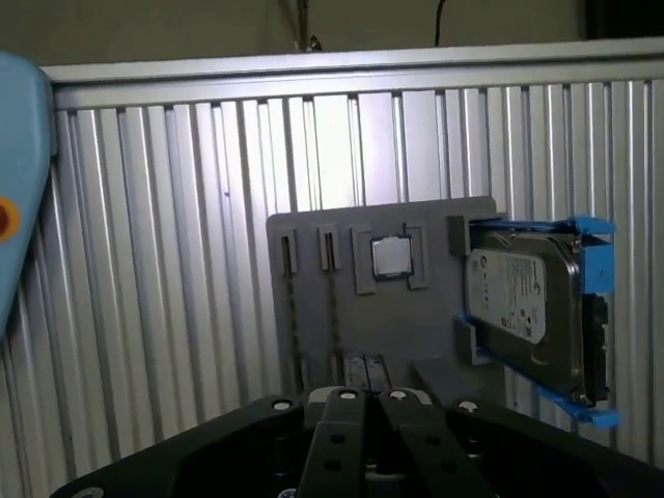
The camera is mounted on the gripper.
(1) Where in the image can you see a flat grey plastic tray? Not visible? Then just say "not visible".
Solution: (x=415, y=331)
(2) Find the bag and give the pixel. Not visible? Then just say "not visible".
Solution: not visible
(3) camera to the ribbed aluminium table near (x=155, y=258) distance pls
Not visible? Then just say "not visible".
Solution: I'd estimate 358 mm.
